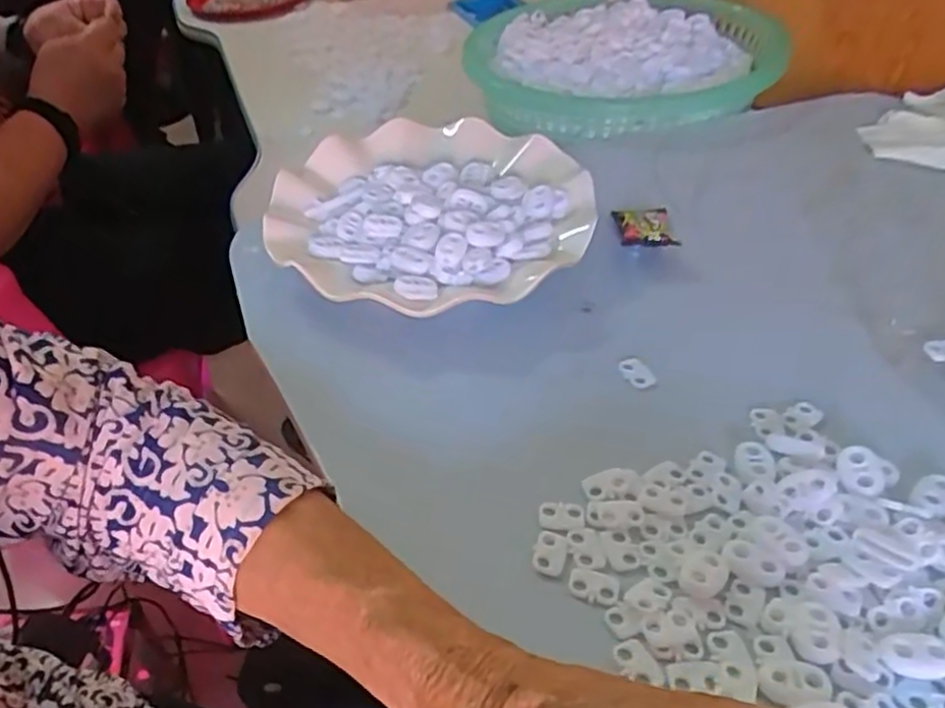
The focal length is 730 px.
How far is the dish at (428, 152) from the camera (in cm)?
42.4
